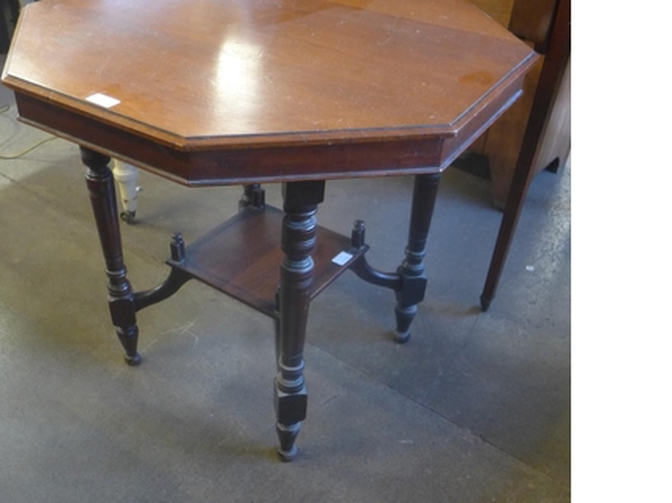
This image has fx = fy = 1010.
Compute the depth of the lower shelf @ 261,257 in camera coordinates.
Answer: roughly 2.23 metres
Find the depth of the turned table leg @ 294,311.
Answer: roughly 1.91 metres
